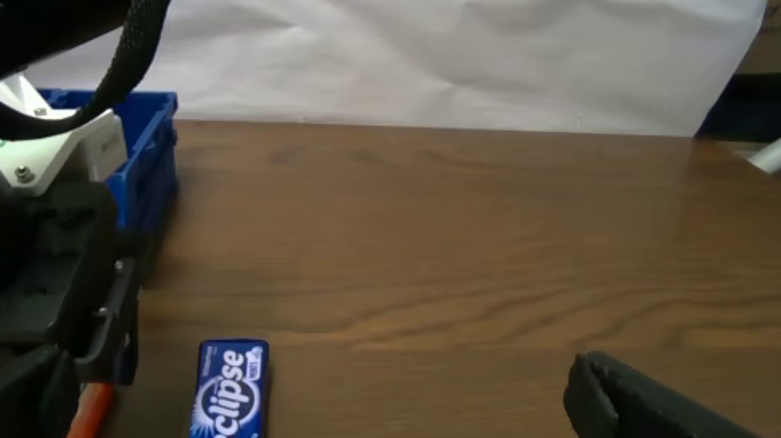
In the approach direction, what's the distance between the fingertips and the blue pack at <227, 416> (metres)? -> 0.099 m along the approach axis.
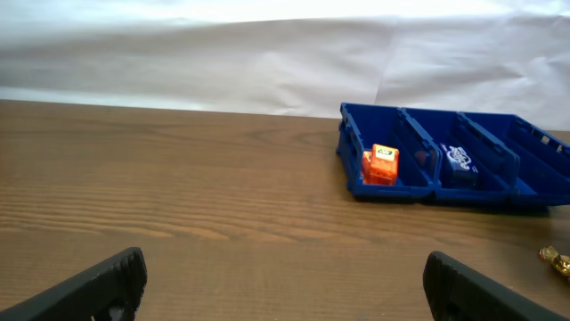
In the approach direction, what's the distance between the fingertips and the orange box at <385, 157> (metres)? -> 0.298 m along the approach axis.
